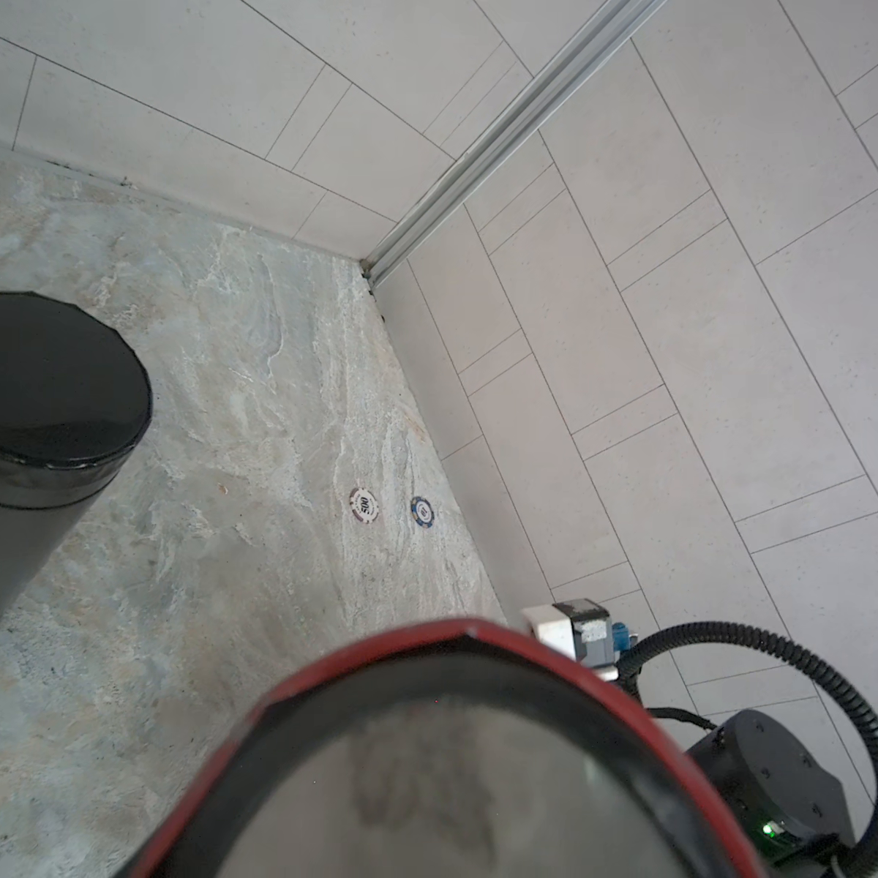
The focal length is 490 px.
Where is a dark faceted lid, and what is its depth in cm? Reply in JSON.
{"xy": [37, 379], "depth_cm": 16.0}
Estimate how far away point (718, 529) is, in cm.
55.8
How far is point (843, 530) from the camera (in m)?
0.497
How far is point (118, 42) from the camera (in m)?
0.398
